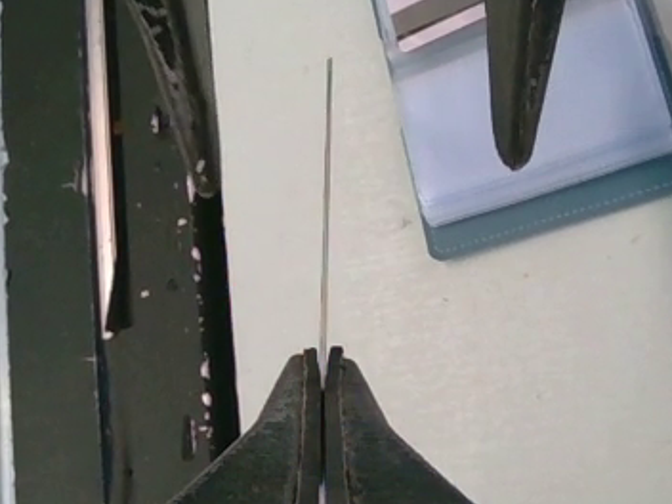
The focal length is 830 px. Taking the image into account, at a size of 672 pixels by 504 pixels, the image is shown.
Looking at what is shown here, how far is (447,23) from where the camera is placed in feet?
1.097

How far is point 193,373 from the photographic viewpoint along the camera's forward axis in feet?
1.224

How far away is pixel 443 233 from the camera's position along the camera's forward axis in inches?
12.85

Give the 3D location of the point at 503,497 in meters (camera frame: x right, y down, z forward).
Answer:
(0.063, 0.093, 0.307)

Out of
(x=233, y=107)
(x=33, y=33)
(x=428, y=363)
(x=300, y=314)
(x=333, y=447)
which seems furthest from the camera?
(x=33, y=33)

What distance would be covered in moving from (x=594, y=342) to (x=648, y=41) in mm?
111

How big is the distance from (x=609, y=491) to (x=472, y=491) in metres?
0.051

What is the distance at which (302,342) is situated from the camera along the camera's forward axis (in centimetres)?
35.4

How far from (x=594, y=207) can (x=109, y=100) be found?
0.247 meters

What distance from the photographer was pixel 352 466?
0.094m

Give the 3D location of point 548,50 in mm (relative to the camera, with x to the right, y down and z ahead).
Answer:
(41, -38, 159)

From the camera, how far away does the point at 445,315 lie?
0.328 m

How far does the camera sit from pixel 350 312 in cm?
34.6

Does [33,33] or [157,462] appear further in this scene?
[33,33]

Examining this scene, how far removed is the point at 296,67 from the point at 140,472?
0.654ft

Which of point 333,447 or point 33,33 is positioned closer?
point 333,447

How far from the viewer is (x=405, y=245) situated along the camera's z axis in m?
0.340

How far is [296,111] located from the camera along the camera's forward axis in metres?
0.372

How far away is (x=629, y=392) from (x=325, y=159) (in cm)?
15.8

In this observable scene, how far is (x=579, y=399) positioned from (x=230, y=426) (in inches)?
5.98

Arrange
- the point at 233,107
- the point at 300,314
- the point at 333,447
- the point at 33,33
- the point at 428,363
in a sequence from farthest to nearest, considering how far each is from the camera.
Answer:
the point at 33,33
the point at 233,107
the point at 300,314
the point at 428,363
the point at 333,447

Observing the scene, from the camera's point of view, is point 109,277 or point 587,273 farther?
point 109,277

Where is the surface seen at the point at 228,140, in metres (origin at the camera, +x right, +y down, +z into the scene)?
(-0.050, -0.052, 0.387)
